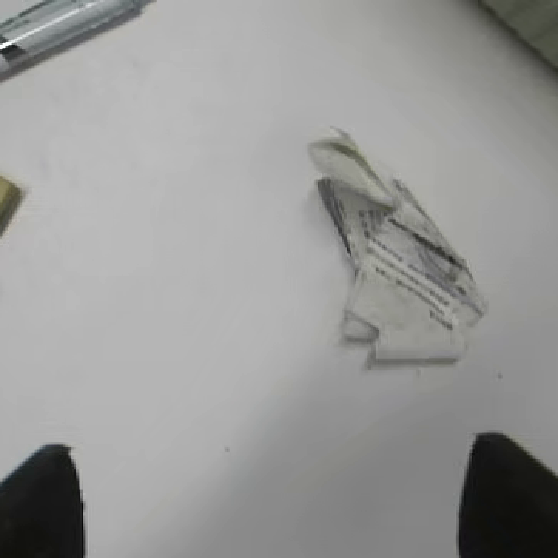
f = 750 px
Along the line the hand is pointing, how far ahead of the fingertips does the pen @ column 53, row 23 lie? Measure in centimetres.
17.6

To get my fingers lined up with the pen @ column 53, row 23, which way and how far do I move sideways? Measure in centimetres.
7.0 to the left

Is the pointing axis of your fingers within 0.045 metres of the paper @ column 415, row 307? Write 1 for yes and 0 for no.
0

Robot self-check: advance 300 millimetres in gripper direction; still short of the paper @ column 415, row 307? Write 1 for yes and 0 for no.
0

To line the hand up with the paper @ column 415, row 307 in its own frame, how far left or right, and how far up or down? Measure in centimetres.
5.2 to the right, 2.8 down

